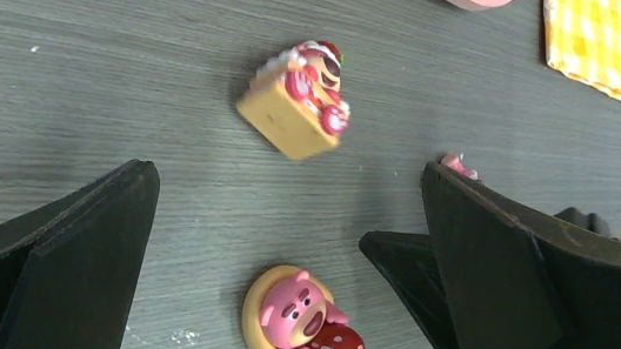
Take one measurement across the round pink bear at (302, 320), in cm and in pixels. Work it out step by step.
Actual size ~ 3.4 cm
Edges: (274, 344), (326, 300)
Apparent size = sqrt((326 - 274)**2 + (344 - 300)**2) = 68 px
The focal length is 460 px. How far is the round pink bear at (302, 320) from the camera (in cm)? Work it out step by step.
Depth = focal length * actual size / apparent size = 460 * 3.4 / 68 = 23.0 cm
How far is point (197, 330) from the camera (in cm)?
23.7
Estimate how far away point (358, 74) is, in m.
0.315
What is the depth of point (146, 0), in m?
0.232
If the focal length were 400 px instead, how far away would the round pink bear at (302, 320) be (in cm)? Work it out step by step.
Depth = focal length * actual size / apparent size = 400 * 3.4 / 68 = 20.0 cm
